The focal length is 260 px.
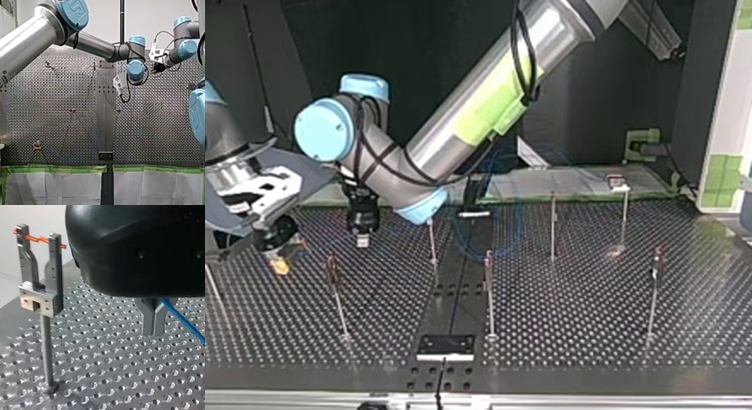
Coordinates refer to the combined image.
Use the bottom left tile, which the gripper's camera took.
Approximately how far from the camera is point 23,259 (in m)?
0.197

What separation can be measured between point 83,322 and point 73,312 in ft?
0.084

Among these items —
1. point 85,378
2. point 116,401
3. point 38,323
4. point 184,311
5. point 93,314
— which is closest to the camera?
point 116,401

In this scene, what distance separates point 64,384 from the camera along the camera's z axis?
0.287m

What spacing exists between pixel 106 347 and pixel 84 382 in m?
0.059

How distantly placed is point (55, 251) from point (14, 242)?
143.8cm

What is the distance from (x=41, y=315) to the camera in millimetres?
222

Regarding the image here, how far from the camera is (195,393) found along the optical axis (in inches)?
11.25

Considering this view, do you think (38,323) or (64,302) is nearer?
(38,323)

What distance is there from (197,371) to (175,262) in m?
0.265

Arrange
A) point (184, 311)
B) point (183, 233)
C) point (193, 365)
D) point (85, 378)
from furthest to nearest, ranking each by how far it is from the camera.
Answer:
point (184, 311), point (193, 365), point (85, 378), point (183, 233)

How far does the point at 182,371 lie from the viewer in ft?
1.015

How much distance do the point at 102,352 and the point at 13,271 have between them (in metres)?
1.446

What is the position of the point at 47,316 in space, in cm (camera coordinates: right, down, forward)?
(-4.6, 0.8, 22.5)

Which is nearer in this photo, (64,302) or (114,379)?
(114,379)

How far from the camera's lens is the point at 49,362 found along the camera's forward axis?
257 millimetres

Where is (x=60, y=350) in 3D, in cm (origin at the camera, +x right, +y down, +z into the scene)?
(-5.1, 5.3, 32.5)

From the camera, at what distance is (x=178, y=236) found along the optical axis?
7.5cm

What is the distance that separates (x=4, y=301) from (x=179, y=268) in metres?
1.522

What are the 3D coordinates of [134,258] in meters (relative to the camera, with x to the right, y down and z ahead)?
(0.010, -0.016, 0.082)

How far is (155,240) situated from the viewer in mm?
77

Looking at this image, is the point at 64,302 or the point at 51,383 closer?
the point at 51,383

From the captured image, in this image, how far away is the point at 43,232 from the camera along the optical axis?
4.569 feet
